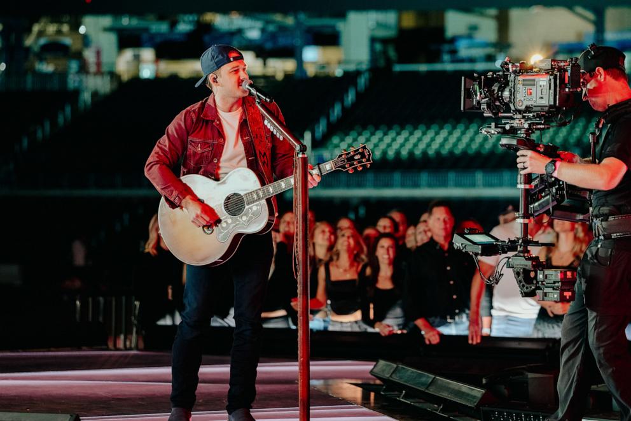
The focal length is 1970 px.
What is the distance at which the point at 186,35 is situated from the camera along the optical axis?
5828 centimetres

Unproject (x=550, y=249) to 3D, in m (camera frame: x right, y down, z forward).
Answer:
(1.62, 0.27, 13.59)

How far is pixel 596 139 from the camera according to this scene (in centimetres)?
835

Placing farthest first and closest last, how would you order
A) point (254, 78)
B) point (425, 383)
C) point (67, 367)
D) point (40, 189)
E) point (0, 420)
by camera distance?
1. point (254, 78)
2. point (40, 189)
3. point (67, 367)
4. point (425, 383)
5. point (0, 420)

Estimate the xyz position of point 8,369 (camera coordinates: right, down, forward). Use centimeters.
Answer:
(-190, 99, 1222)

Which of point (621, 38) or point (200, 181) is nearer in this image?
point (200, 181)

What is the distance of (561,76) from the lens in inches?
314

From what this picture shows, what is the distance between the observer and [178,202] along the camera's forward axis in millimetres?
8531

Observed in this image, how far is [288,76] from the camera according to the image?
158 ft

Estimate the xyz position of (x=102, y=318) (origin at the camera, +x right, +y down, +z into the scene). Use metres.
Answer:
(-1.61, 0.81, 14.85)

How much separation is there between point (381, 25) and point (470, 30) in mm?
3043

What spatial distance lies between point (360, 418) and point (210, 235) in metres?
1.56

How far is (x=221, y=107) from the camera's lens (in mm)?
8680

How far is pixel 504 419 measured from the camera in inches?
363

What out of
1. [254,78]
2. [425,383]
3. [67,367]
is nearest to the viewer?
[425,383]

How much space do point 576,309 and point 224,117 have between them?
1.75 m

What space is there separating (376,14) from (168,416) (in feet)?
157

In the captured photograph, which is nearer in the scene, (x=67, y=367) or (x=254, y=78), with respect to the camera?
(x=67, y=367)

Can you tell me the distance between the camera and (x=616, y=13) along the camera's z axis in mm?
52812

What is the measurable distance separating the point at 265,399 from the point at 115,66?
47181 mm

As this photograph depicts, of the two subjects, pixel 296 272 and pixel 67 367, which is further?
pixel 67 367

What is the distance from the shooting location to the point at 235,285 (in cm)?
859

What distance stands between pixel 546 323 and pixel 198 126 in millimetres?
5204
